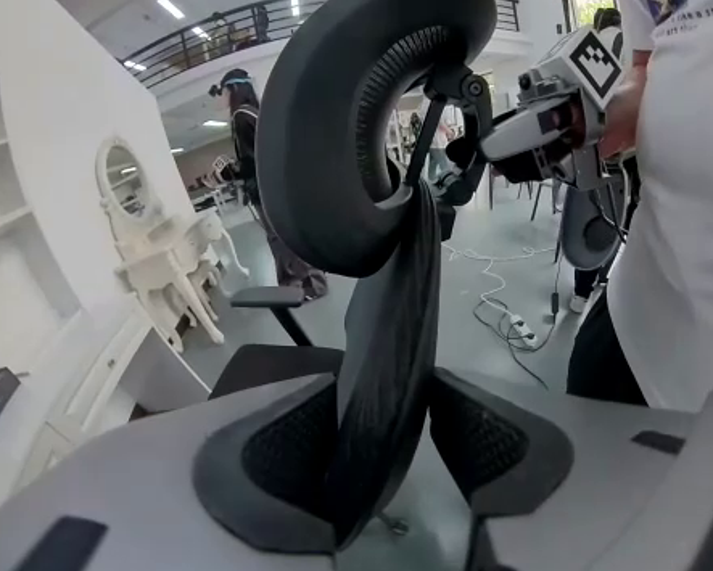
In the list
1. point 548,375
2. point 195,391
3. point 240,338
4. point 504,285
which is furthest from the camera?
point 240,338

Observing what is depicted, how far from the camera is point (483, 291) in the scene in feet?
4.68

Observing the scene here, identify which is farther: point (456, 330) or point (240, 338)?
point (240, 338)

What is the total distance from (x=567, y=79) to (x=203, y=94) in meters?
4.87

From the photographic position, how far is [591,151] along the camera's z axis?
150 millimetres

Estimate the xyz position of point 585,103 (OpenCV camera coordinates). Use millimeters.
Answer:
(196, -153, 118)

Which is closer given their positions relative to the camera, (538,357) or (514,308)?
(538,357)

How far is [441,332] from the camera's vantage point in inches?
51.28

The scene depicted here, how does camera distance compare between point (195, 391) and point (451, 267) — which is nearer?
point (195, 391)

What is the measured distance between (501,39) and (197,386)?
646.8 centimetres

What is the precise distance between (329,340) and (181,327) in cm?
129.9

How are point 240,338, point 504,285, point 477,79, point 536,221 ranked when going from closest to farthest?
point 477,79 → point 504,285 → point 240,338 → point 536,221

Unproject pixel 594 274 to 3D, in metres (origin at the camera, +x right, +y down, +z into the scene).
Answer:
(1.272, -0.018, 0.951)

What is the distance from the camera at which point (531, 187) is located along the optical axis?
2.41m

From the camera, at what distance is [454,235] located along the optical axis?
6.833 ft

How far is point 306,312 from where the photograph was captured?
1.75 m

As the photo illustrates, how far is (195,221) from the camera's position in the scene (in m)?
1.69

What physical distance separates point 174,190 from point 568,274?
136.41 inches

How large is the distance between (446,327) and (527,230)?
4.467 ft

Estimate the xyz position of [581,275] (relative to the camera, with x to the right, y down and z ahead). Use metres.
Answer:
(1.213, -0.014, 0.996)

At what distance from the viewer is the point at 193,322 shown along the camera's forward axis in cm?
186.0

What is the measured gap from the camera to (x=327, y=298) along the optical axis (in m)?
1.83

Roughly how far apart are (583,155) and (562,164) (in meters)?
0.02
